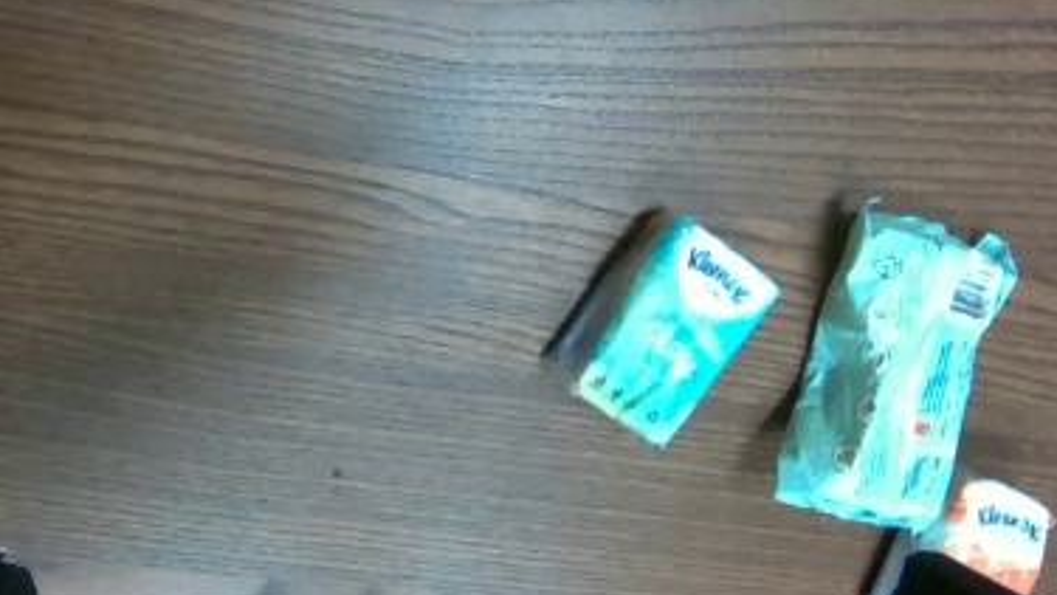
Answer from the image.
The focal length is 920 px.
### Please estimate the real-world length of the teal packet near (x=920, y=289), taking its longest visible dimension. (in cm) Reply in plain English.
That's around 11.5 cm.

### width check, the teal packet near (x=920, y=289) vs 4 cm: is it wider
yes

